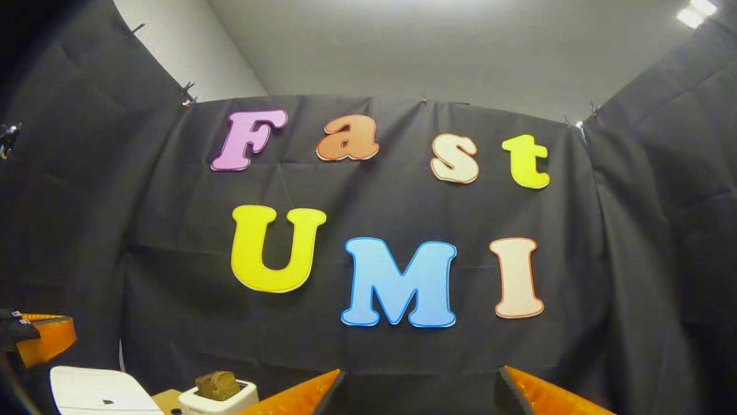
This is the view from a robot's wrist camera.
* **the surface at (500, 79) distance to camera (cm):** 216
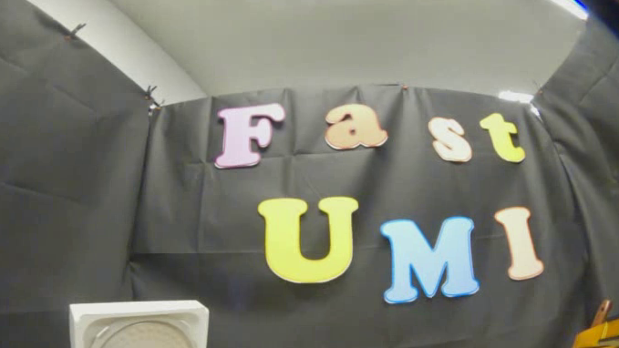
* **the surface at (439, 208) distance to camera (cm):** 100
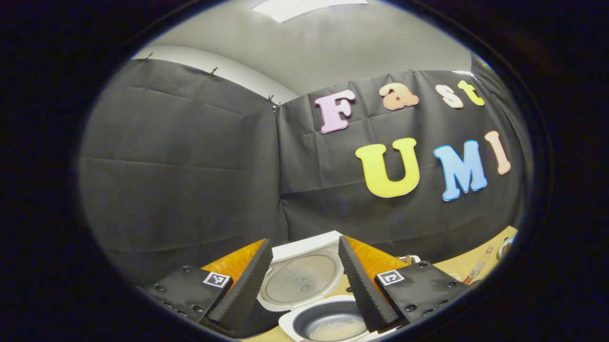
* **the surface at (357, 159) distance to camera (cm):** 82
